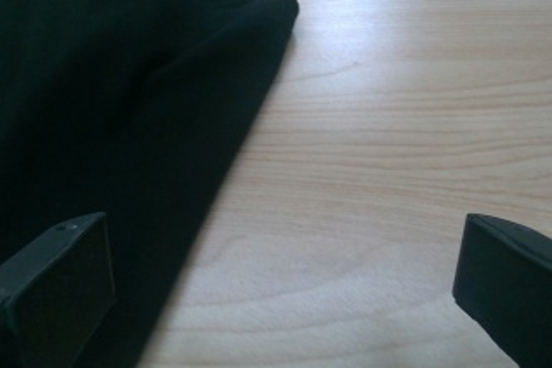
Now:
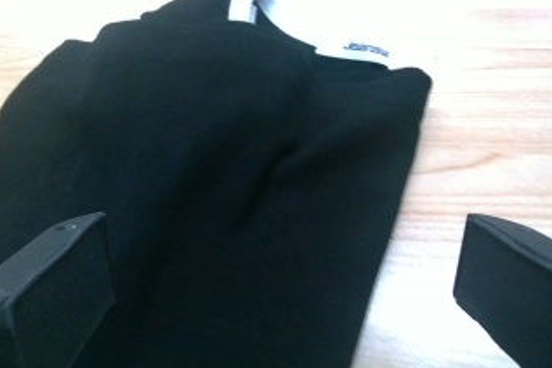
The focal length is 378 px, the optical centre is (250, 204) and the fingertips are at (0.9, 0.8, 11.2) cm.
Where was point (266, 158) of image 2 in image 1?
[139, 67]
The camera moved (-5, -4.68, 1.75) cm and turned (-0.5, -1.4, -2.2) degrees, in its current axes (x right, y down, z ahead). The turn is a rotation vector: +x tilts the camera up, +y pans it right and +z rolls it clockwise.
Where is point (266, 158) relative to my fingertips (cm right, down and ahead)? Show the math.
Match in image 1: (139, 67)
Lens distortion: small
Without the rotation = (139, 67) rotated by (0.5, 1.4, 2.2) degrees = (154, 60)
Parallax in x = 154 - 266 = -112 px
Pixels from centre = 154 - 250 = -96 px
Depth = (focal length × move right - pixels from centre × move ahead) / parallax = (378 × (-5) - (-96) × 1.75) / (-112) = (-1890 - (-168)) / (-112) = -1722 / (-112) = 15.4 cm
Right of the camera = (x - centre x) × depth / focal length = (266 - 250) × 15.4 / 378 = 0.7 cm
Down from the camera = (y - centre y) × depth / focal length = (158 - 204) × 15.4 / 378 = -1.9 cm
Offset = (right, down, depth) - fingertips = (0.7, -1.9, 15.4) - (0.9, 0.8, 11.2) = (-0.2, -2.7, 4.2) cm
If I closed now, would that point be between the fingertips? no
